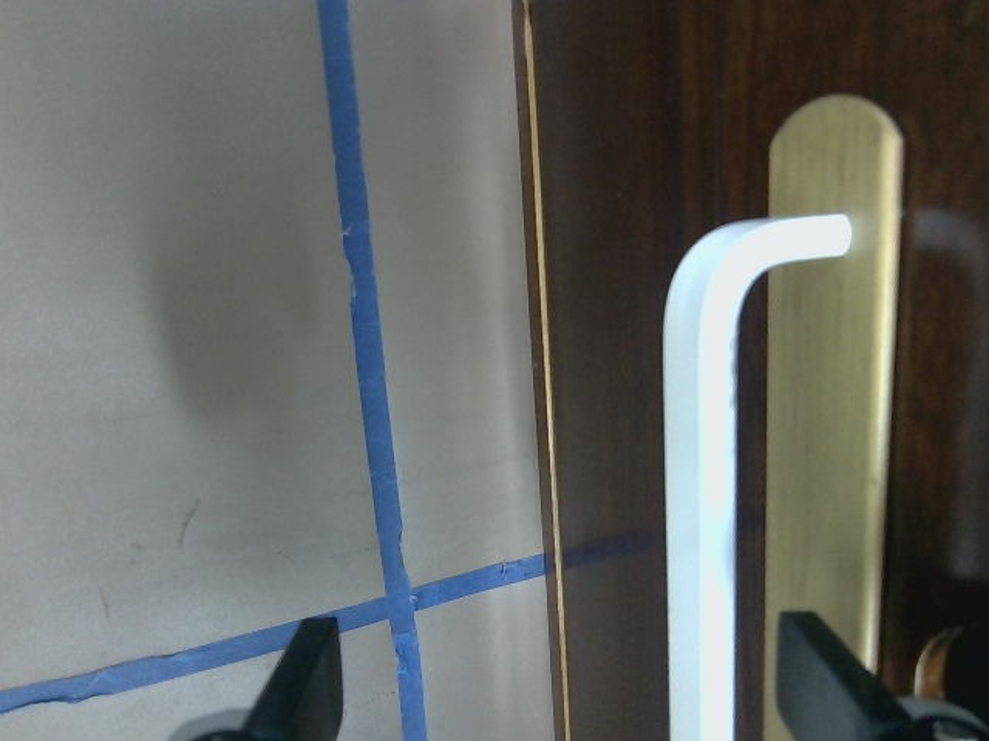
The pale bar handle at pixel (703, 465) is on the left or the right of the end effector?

right

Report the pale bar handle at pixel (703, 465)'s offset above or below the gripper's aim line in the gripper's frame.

4.4 cm up

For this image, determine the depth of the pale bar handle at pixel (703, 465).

~12.9 cm

